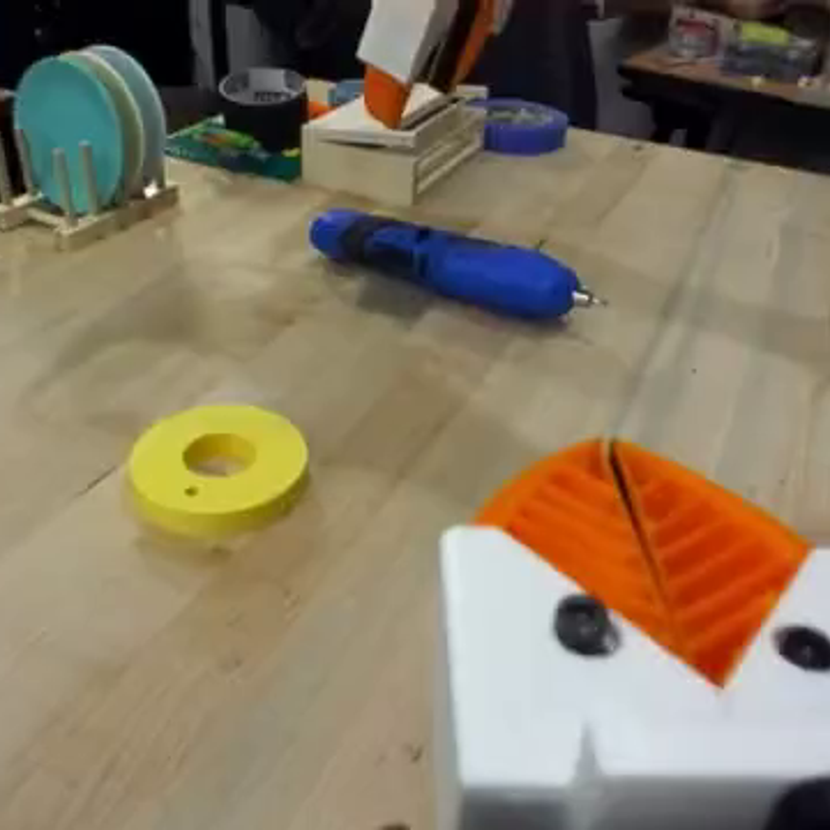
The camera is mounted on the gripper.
the blue screwdriver major axis length = 0.220 metres
the blue screwdriver grip opening = 0.044 metres
